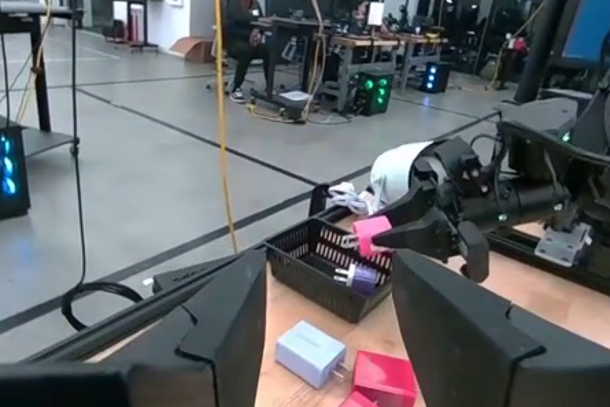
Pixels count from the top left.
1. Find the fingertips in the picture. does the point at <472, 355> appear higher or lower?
lower
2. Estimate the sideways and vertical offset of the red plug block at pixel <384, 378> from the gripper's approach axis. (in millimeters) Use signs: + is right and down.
(+79, +246)
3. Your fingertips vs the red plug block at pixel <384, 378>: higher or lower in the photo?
higher
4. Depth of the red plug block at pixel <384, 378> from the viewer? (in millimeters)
403
